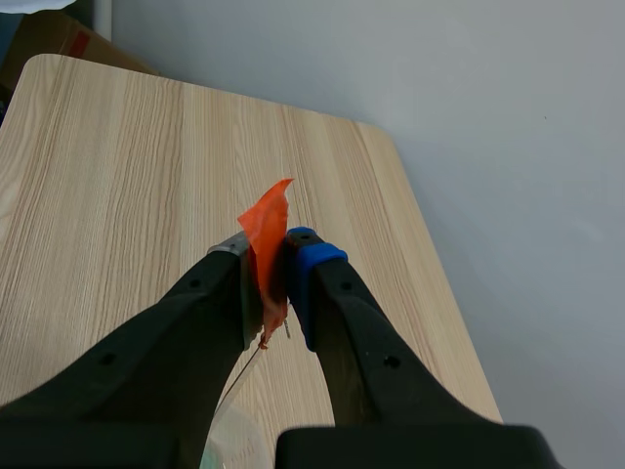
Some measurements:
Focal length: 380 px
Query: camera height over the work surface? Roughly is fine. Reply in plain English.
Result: It's 0.40 meters up.
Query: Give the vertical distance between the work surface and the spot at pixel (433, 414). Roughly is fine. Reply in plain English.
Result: It's 0.35 meters up.
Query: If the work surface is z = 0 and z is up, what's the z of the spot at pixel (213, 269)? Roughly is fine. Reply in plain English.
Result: It's 0.32 meters up.
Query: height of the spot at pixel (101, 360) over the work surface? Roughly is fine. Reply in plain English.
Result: It's 0.33 meters up.
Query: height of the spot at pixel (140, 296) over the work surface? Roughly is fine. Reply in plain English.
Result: Its height is 0.00 meters.
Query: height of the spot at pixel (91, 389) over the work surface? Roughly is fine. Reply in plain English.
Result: Its height is 0.34 meters.
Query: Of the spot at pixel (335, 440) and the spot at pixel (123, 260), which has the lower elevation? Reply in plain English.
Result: It's the spot at pixel (123, 260).
